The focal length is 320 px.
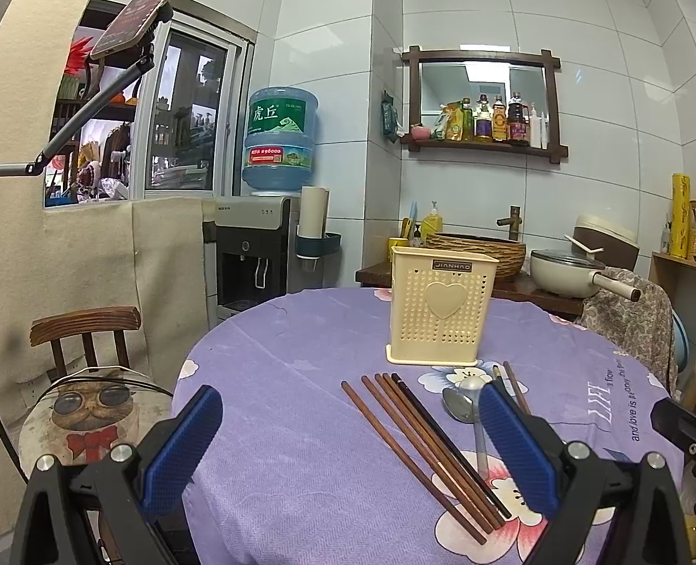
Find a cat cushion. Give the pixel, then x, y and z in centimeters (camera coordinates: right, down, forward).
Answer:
(87, 405), at (-45.4, 20.8, 38.4)

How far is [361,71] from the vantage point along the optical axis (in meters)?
1.056

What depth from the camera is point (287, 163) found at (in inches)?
40.86

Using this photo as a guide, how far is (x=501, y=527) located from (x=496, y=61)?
1.684 metres

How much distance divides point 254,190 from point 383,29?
3.075ft

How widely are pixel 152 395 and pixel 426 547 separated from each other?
1.653 ft

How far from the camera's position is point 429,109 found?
136.3 centimetres

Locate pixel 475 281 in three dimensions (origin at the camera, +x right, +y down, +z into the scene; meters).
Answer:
(0.169, -0.002, 0.400)

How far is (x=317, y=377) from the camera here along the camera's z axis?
0.386 metres

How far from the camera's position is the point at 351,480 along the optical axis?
0.220m

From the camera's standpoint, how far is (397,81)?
1.310m

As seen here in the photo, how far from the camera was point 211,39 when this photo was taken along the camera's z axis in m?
0.914

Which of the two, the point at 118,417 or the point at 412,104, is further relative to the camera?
the point at 412,104

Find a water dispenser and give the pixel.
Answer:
[253,254]

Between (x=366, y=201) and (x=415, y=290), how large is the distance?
82.4 cm

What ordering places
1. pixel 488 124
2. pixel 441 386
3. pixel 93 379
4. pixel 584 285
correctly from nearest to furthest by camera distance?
pixel 441 386 → pixel 93 379 → pixel 584 285 → pixel 488 124

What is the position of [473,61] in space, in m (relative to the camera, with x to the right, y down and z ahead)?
(0.599, -1.082, 1.184)

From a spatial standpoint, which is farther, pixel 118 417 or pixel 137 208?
pixel 137 208

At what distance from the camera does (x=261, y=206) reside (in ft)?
3.272

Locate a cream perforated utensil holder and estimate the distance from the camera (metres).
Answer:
(439, 307), 0.412 metres
